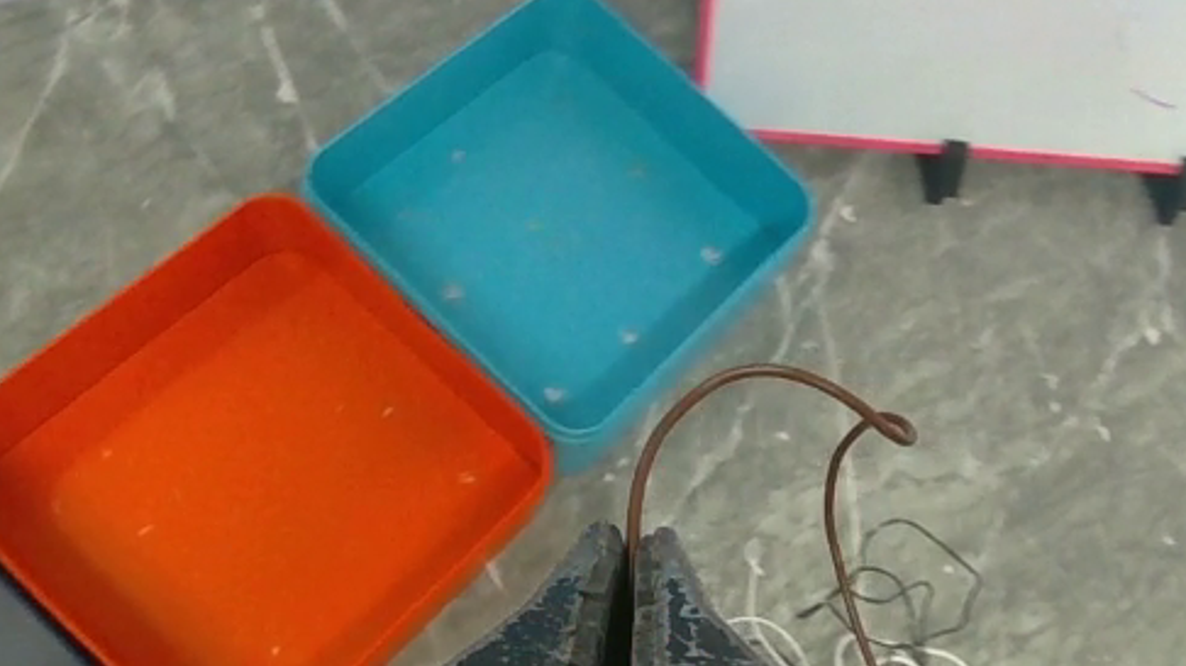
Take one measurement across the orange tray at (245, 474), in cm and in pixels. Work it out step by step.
True span ≈ 18.9 cm
Edges: (90, 315), (411, 636)
Span in pixels = √((411 - 90)² + (636 - 315)²) = 454 px
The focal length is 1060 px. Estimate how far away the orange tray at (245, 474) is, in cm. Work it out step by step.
Depth = focal length · true span / span in pixels = 1060 · 18.9 / 454 = 44.1 cm
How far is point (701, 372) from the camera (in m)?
0.544
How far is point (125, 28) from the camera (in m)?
0.535
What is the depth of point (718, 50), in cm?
55.6
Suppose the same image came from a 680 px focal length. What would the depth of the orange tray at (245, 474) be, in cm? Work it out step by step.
Depth = focal length · true span / span in pixels = 680 · 18.9 / 454 = 28.3 cm
